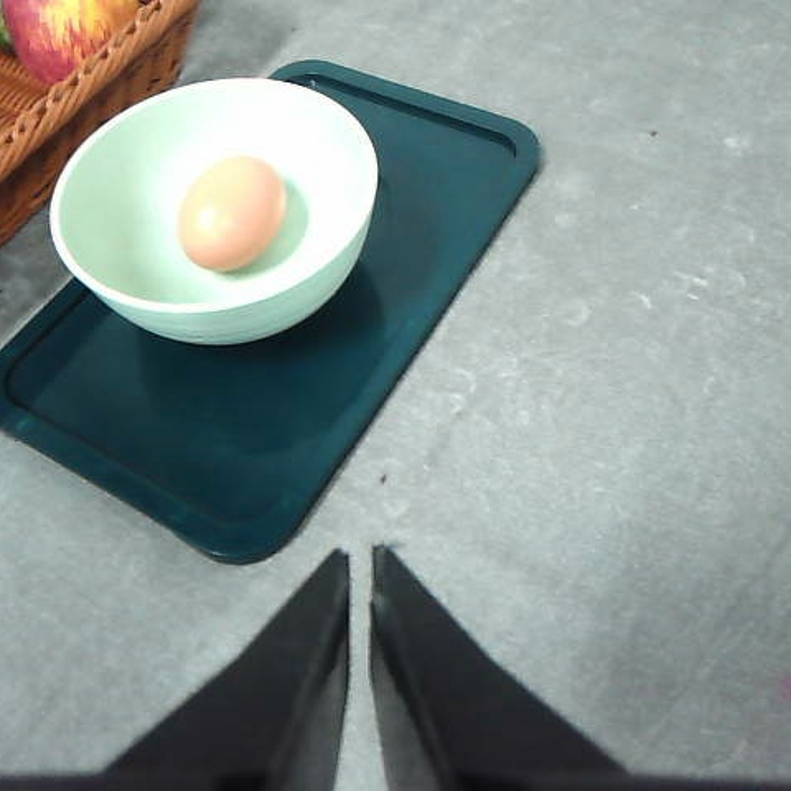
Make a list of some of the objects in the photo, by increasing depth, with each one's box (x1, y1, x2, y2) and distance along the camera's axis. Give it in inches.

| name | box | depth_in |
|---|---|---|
| brown egg | [178, 157, 287, 272] | 12.7 |
| light green bowl | [51, 79, 377, 344] | 12.9 |

